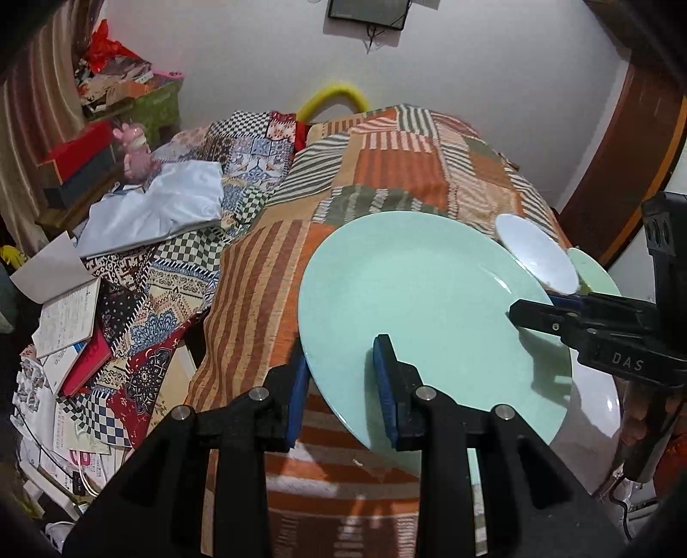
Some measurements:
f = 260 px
Input: I want to know how far the mint plate at (430, 301) is from the camera. Round it.
Output: 15 cm
Input: Tell me the distance from the viewpoint to the patchwork cloth at (266, 275). Round it.
Output: 24 cm
Input: From the camera, how far is the point at (229, 443)? Round it.
Output: 5 cm
Input: Range to the point at (487, 171)? Round it.
Output: 54 cm
Input: distance from camera to the point at (557, 347)? Round it.
Output: 14 cm
